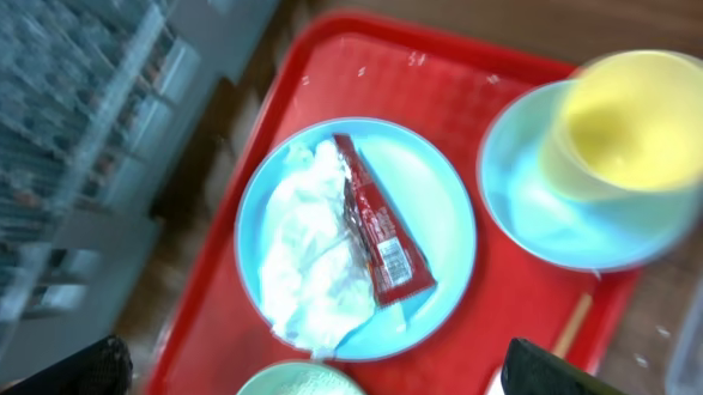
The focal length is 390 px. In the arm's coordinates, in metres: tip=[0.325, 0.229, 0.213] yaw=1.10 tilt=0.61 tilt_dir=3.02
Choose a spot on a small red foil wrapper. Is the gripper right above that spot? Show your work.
Small red foil wrapper: pixel (398, 267)
Going straight down, the gripper lands at: (381, 296)
Gap right in the image ≈ 0.013 m
Gap up in the image ≈ 0.022 m
Image right, in the arm's axes = (cos(yaw), sin(yaw)) = (cos(1.10), sin(1.10)) = (0.454, 0.891)
Image up, in the arm's axes = (-sin(yaw), cos(yaw)) = (-0.891, 0.454)
Move = gap right × image right + gap up × image up = 0.013 × (0.454, 0.891) + 0.022 × (-0.891, 0.454) = (-0.014, 0.022) m
New position = tip + move = (0.325, 0.229) + (-0.014, 0.022) = (0.311, 0.251) m
Length of the move = √((-0.014)² + 0.022²) = 0.026 m
Lined up (within 0.02 m)? 0.026 ≥ 0.02, so no
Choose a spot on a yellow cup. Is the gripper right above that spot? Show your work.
Yellow cup: pixel (648, 122)
Going straight down, the gripper lands at: (381, 296)
Gap right in the image ≈ 0.157 m
Gap up in the image ≈ 0.104 m
Image right, in the arm's axes = (cos(yaw), sin(yaw)) = (cos(1.10), sin(1.10)) = (0.454, 0.891)
Image up, in the arm's axes = (-sin(yaw), cos(yaw)) = (-0.891, 0.454)
Move = gap right × image right + gap up × image up = 0.157 × (0.454, 0.891) + 0.104 × (-0.891, 0.454) = (-0.021, 0.187) m
New position = tip + move = (0.325, 0.229) + (-0.021, 0.187) = (0.304, 0.416) m
Length of the move = √((-0.021)² + 0.187²) = 0.188 m
Lined up (within 0.02 m)? 0.188 ≥ 0.02, so no
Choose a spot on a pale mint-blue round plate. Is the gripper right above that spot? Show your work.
Pale mint-blue round plate: pixel (417, 177)
Going straight down, the gripper lands at: (381, 296)
Gap right in the image ≈ 0.029 m
Gap up in the image ≈ 0.093 m
Image right, in the arm's axes = (cos(yaw), sin(yaw)) = (cos(1.10), sin(1.10)) = (0.454, 0.891)
Image up, in the arm's axes = (-sin(yaw), cos(yaw)) = (-0.891, 0.454)
Move = gap right × image right + gap up × image up = 0.029 × (0.454, 0.891) + 0.093 × (-0.891, 0.454) = (-0.070, 0.068) m
New position = tip + move = (0.325, 0.229) + (-0.070, 0.068) = (0.255, 0.297) m
Length of the move = √((-0.070)² + 0.068²) = 0.098 m
Lined up (within 0.02 m)? 0.098 ≥ 0.02, so no
